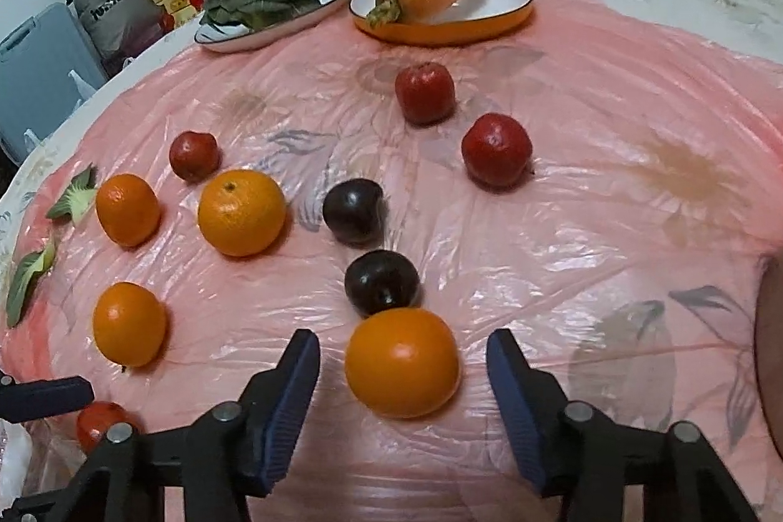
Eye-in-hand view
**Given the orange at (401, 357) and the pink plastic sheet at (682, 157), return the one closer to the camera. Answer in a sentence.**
In the depth comparison of the orange at (401, 357) and the pink plastic sheet, the closer one is the orange.

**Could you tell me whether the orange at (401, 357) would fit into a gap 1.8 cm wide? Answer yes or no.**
no

